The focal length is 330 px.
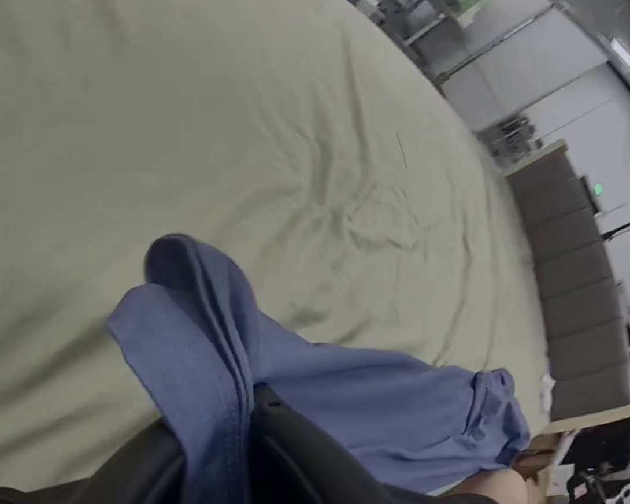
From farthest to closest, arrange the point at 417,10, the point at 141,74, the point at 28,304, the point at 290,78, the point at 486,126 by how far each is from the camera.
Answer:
1. the point at 417,10
2. the point at 486,126
3. the point at 290,78
4. the point at 141,74
5. the point at 28,304

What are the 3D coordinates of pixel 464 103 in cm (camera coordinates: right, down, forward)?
(165.0, -151.4, 308.3)

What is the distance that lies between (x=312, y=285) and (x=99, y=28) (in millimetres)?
308

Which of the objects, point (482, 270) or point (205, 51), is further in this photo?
point (482, 270)

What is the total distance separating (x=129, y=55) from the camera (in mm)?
221

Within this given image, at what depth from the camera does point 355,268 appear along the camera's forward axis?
329mm

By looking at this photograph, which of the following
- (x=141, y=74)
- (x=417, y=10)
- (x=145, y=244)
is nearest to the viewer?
(x=145, y=244)

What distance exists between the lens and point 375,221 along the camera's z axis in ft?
1.272

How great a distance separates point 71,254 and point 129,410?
0.323ft

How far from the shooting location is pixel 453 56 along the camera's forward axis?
3329mm

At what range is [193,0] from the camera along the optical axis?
1.027ft

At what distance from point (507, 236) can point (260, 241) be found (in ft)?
3.262

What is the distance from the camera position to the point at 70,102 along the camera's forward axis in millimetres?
173

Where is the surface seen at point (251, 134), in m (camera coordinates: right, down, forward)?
(-0.056, -0.110, 0.290)

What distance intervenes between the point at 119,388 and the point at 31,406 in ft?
0.171

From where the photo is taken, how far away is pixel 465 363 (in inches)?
18.05

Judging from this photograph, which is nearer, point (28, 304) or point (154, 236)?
point (28, 304)

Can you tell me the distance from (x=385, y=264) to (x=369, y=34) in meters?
0.713

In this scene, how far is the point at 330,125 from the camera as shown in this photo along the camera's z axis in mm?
395

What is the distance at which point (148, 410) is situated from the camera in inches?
6.27

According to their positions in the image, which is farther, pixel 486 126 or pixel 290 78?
pixel 486 126

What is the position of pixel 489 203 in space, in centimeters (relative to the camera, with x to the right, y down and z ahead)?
(53.3, -13.8, 91.7)

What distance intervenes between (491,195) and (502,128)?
2.254m
